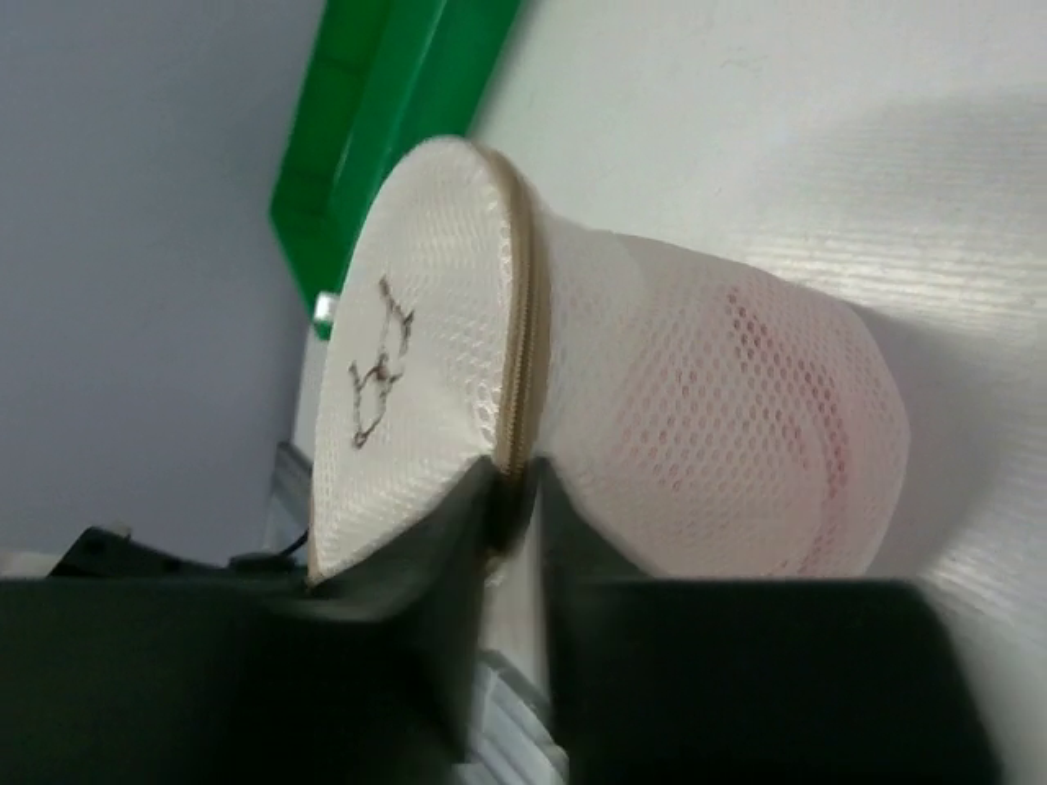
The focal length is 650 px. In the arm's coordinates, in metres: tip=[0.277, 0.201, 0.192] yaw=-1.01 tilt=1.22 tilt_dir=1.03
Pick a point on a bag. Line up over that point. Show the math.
Bag: at (710, 404)
Spot straight below the gripper: (872, 468)
Offset right in the picture ≈ 0.020 m (measured parallel to the ground, though from here the point appears left of the landing spot)
Offset up in the picture ≈ 0.016 m
Picture right, in the arm's axes = (cos(yaw), sin(yaw)) = (cos(-1.01), sin(-1.01)) = (0.532, -0.847)
Picture up, in the arm's axes = (-sin(yaw), cos(yaw)) = (0.847, 0.532)
Move = offset right × picture right + offset up × picture up = 0.020 × (0.532, -0.847) + 0.016 × (0.847, 0.532) = (0.024, -0.008) m
New position = tip + move = (0.277, 0.201) + (0.024, -0.008) = (0.301, 0.193) m
Length of the move = √(0.024² + (-0.008)²) = 0.025 m
Lined up already (within 0.02 m)? 0.025 ≥ 0.02, so no
